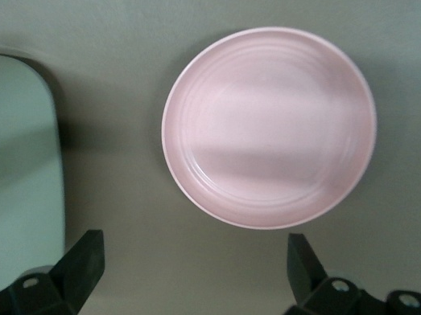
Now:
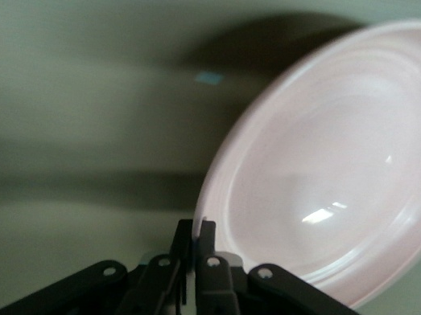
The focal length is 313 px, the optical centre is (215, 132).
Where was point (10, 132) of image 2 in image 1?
[122, 110]
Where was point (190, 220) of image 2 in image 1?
on the gripper
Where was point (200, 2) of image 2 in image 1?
[217, 35]
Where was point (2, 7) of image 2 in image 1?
[123, 46]
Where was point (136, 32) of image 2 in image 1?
[185, 53]
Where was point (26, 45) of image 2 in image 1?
[132, 63]
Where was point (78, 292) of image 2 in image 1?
on the gripper
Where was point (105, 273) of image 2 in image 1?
on the gripper
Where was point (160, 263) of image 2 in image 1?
on the gripper
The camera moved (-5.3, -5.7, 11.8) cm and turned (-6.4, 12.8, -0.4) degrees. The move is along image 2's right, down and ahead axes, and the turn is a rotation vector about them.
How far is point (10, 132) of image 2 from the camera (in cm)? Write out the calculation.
Same point in image 1: (122, 110)
Lens distortion: small
Corrected for the turn = (122, 110) rotated by (6.4, -12.8, 0.4) degrees = (37, 69)
Disparity in y = 69 - 132 = -63 px
Pixels from centre = 69 - 132 = -63 px
Depth = (focal length * move down - pixels from centre * move ahead) / disparity = (313 * (-5.7) - (-63) * 11.8) / (-63) = (-1784.1 - (-743.4)) / (-63) = -1040.7 / (-63) = 16.5 cm
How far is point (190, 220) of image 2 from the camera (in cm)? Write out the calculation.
Same point in image 1: it moves with the camera, so can't triangulate
Estimated depth: about 16.0 cm
